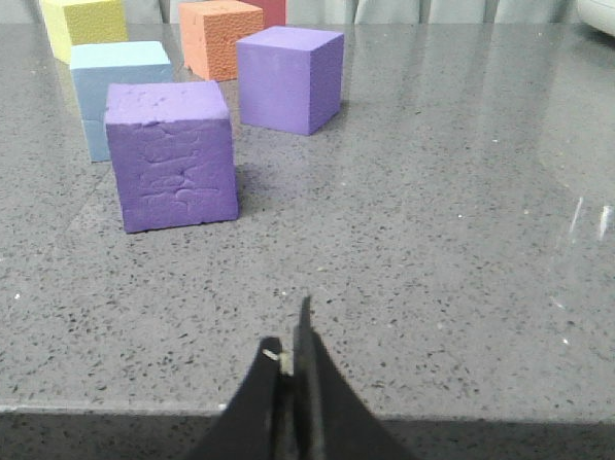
Please find the distance between the purple cube near (169, 136) and the gripper's fingertips. Use centimetres. Answer: 16 centimeters
